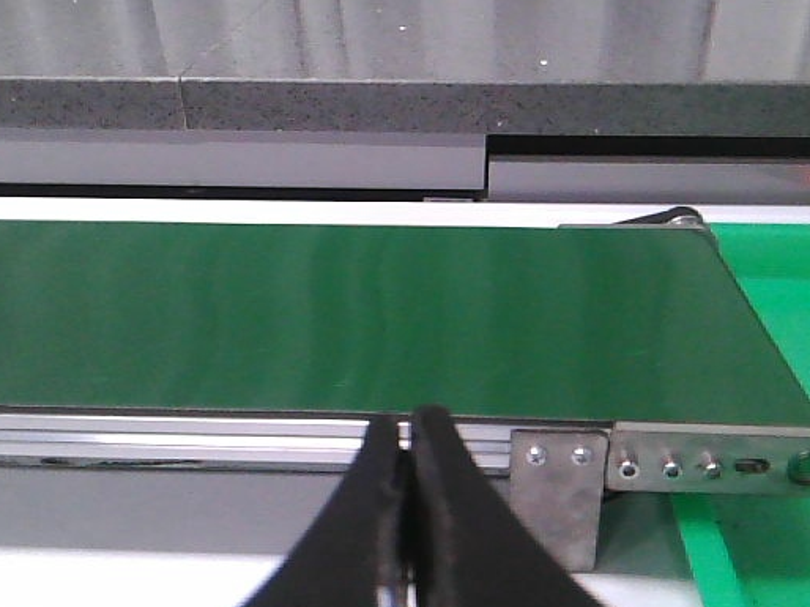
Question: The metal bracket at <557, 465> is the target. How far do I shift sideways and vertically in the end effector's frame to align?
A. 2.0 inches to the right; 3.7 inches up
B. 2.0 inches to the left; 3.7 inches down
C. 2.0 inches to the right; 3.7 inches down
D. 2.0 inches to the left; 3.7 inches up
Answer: C

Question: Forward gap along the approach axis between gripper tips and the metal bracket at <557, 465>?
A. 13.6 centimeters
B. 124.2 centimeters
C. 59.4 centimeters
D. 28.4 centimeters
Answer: A

